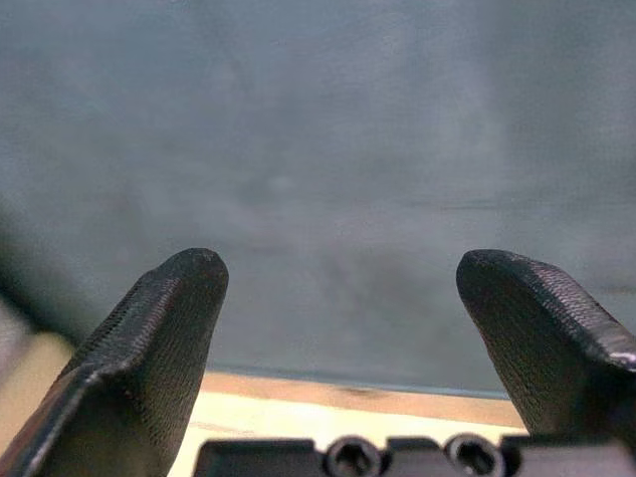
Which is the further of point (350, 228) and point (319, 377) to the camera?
point (319, 377)

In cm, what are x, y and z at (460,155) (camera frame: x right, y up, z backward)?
(15.0, 8.8, -42.8)

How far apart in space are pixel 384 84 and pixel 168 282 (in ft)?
1.222

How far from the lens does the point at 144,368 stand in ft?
0.201

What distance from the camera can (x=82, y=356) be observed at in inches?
2.34

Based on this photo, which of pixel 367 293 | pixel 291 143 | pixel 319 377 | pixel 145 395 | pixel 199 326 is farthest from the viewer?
pixel 319 377

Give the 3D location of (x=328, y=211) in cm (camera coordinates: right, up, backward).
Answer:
(1.3, 3.4, -51.3)

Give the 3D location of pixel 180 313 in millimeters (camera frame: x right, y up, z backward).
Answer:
(-25, -14, -73)

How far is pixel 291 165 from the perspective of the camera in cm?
48.3

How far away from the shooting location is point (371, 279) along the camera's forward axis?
573 millimetres

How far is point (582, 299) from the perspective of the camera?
0.227 feet

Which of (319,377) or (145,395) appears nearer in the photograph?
(145,395)

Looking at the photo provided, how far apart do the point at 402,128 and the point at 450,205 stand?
110 mm

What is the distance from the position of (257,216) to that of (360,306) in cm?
20.9

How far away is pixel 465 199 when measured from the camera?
0.460 meters

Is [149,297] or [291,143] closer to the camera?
[149,297]

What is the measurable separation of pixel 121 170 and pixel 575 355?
0.593m

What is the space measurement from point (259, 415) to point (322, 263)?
0.516 meters

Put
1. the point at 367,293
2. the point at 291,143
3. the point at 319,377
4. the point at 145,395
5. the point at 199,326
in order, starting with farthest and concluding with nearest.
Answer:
the point at 319,377, the point at 367,293, the point at 291,143, the point at 199,326, the point at 145,395

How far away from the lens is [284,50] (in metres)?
0.400

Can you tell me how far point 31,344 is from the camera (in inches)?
33.01

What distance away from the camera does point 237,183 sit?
1.709ft
